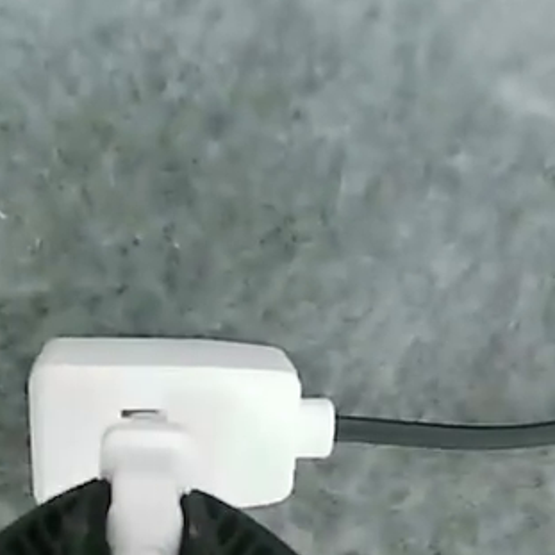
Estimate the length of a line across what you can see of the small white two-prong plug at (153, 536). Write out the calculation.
Physical span: about 1.2 cm
Endpoints: (106, 536), (181, 537)
Apparent span = sqrt((181 - 106)^2 + (537 - 536)^2) = 75 px
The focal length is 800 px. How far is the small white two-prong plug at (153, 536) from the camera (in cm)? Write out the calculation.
Depth = focal length * physical span / apparent span = 800 * 1.2 / 75 = 12.8 cm
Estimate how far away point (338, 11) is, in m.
0.14
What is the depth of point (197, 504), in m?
0.13
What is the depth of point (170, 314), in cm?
15.8
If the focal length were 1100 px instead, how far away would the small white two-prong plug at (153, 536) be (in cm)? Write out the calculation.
Depth = focal length * physical span / apparent span = 1100 * 1.2 / 75 = 17.6 cm
